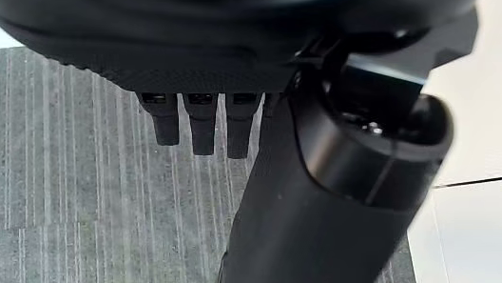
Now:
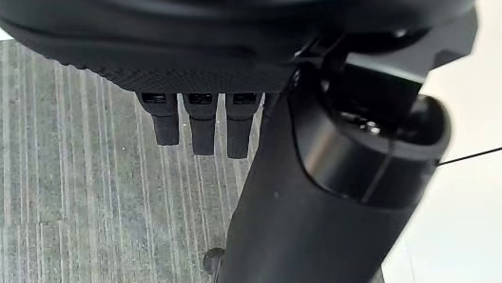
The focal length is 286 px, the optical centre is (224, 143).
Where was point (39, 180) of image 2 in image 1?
[77, 181]
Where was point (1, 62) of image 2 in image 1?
[41, 66]
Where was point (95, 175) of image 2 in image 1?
[129, 178]
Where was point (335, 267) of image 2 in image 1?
on the gripper
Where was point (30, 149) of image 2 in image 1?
[69, 151]
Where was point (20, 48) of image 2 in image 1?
hidden
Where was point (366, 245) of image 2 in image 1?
on the gripper
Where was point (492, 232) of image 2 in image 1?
out of view
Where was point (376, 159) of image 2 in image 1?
on the gripper
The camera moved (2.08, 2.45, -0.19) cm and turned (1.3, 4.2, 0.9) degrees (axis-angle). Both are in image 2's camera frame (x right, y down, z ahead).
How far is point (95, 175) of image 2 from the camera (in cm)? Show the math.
Same point in image 1: (129, 178)
Lens distortion: small
Corrected for the turn = (129, 178) rotated by (-1.3, -4.2, -0.9) degrees = (105, 187)
Disparity in y = 187 - 175 = 12 px
Pixels from centre = 187 - 143 = 44 px
Depth = (focal length * move down - pixels from centre * move ahead) / disparity = (286 * 2.45 - 44 * (-0.19)) / 12 = (700.7 - (-8.36)) / 12 = 709.06 / 12 = 59.1 cm
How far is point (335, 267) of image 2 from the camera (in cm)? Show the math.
Same point in image 1: it moves with the camera, so can't triangulate
Depth ≈ 6.5 cm
